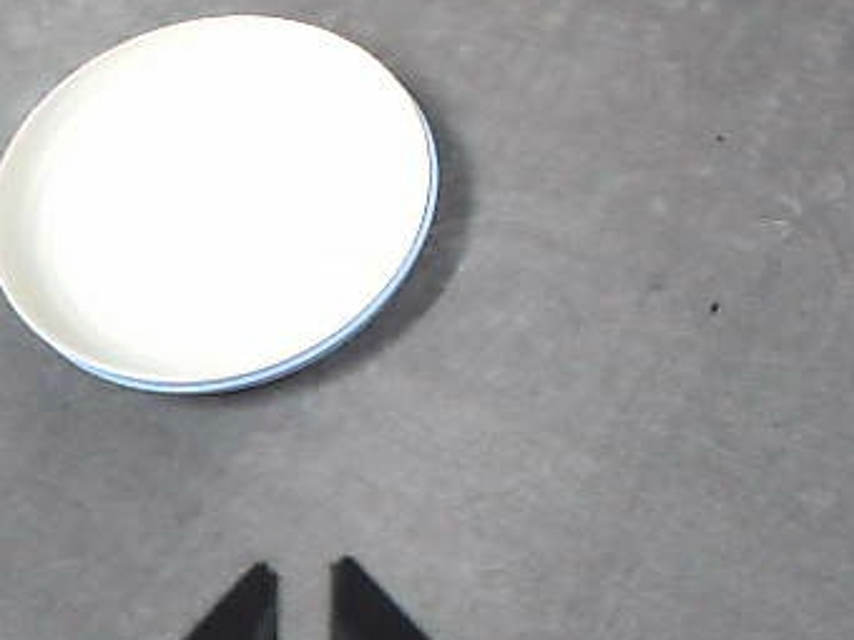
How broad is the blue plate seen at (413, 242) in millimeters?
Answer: 200 millimetres.
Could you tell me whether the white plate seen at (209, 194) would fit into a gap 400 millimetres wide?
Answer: Yes.
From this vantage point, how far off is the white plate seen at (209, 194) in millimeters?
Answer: 535 millimetres.
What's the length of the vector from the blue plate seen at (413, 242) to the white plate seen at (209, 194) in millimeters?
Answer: 109 millimetres.
